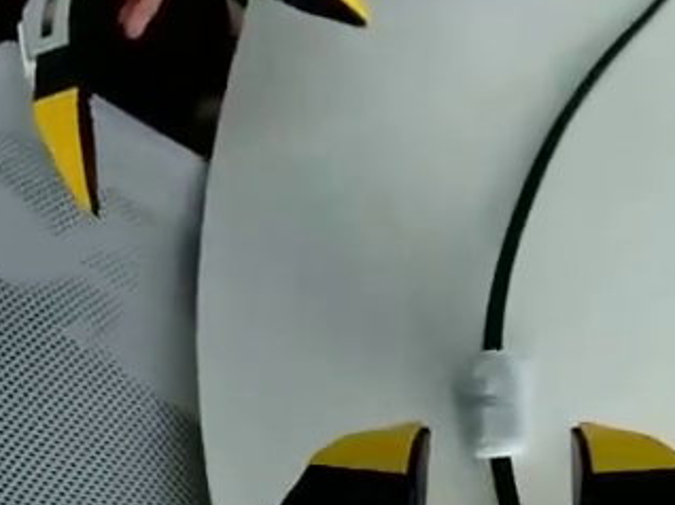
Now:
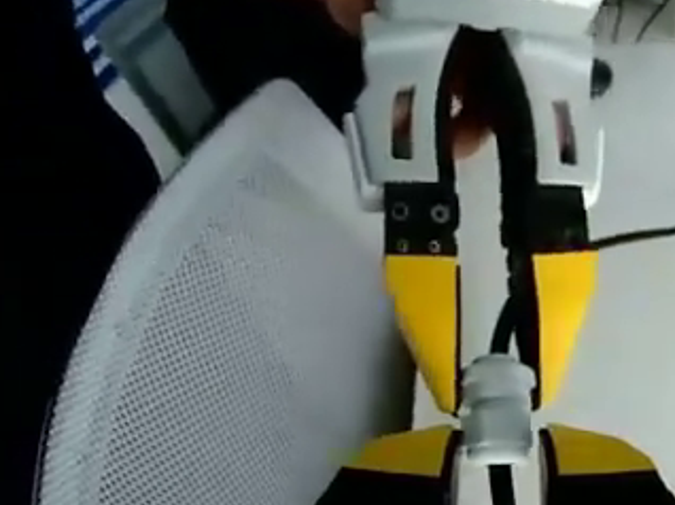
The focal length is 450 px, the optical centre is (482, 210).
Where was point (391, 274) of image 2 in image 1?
moved
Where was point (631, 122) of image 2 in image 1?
out of view
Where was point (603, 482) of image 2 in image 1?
on the gripper
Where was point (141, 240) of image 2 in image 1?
out of view
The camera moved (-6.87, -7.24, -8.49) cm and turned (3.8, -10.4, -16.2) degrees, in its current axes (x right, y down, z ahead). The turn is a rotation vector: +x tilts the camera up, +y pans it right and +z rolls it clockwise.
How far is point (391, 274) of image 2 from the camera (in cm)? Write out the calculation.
Same point in image 1: it moved, so can't triangulate
Depth by eye ≈ 12.4 cm
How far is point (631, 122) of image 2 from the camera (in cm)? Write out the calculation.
Same point in image 1: out of view, so can't triangulate
Depth by eye ≈ 41.4 cm
